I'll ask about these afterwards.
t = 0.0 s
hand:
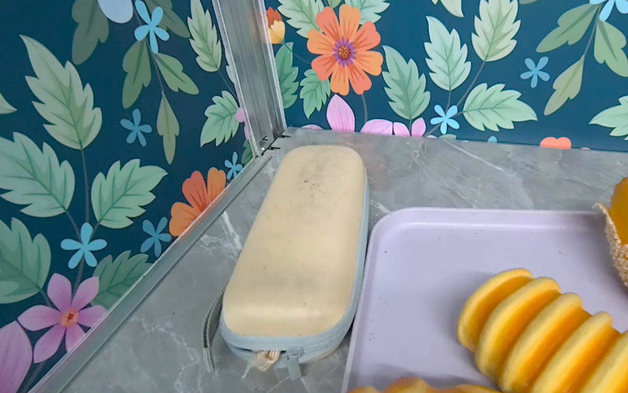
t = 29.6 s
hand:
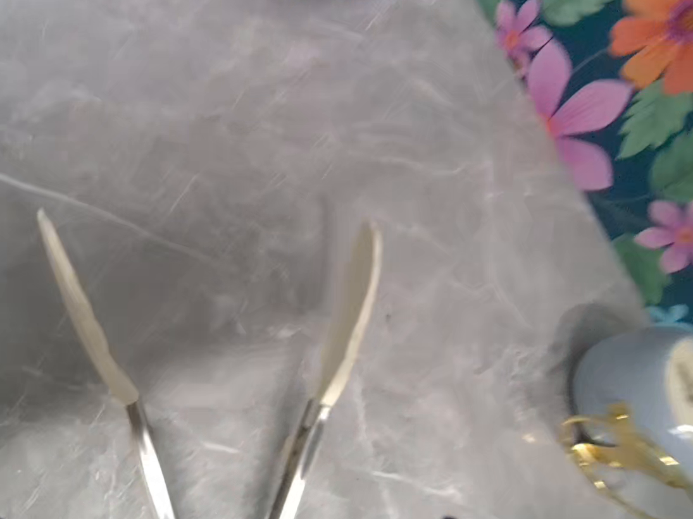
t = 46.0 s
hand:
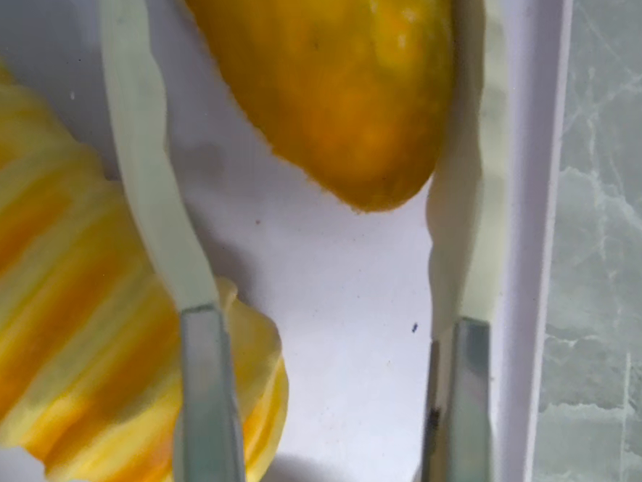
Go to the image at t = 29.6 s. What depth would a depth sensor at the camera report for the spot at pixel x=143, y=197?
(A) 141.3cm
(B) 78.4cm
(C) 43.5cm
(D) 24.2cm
(D) 24.2cm
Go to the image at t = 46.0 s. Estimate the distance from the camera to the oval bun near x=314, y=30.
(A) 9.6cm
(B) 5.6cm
(A) 9.6cm
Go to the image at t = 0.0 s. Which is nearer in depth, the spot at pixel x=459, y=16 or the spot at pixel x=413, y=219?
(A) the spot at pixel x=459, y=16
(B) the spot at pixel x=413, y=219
(B) the spot at pixel x=413, y=219
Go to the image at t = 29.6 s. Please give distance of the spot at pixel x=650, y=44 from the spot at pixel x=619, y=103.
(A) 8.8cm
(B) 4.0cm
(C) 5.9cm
(B) 4.0cm
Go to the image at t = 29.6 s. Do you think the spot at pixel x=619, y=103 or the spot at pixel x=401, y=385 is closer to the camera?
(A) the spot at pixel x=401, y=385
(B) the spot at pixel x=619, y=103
(A) the spot at pixel x=401, y=385
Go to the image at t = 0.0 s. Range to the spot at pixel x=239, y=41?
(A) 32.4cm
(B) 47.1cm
(B) 47.1cm
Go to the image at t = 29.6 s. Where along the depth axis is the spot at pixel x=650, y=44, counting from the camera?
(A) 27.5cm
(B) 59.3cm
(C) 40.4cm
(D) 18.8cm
(C) 40.4cm
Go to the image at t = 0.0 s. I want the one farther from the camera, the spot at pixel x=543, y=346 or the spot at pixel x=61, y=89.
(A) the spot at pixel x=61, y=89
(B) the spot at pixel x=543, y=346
(A) the spot at pixel x=61, y=89
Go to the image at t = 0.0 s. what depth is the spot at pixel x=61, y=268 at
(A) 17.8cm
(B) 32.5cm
(B) 32.5cm
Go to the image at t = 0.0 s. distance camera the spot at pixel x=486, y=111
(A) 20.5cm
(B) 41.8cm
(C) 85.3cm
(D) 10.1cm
(B) 41.8cm
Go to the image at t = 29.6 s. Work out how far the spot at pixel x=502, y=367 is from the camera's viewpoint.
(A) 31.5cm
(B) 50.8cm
(A) 31.5cm
